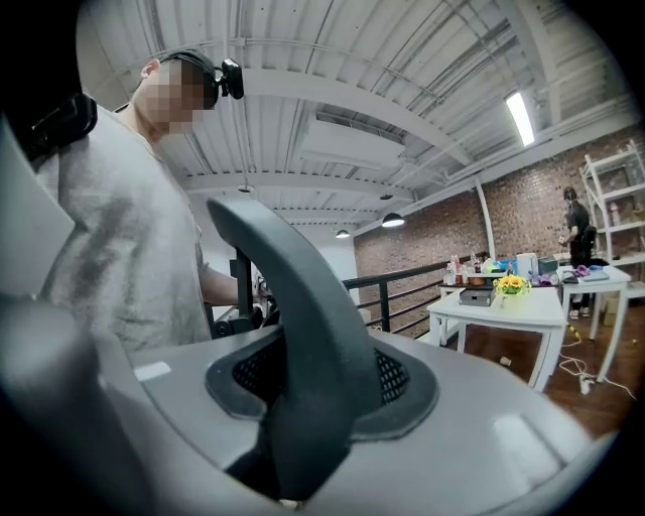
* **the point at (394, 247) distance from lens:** 4.95 meters
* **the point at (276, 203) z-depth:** 4.09 meters
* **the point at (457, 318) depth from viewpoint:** 0.70 meters
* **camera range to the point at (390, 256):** 5.16 meters
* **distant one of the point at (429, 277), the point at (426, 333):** the point at (429, 277)
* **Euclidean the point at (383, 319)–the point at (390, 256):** 4.30 meters
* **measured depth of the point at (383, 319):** 1.30 meters
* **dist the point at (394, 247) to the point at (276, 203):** 4.04 meters
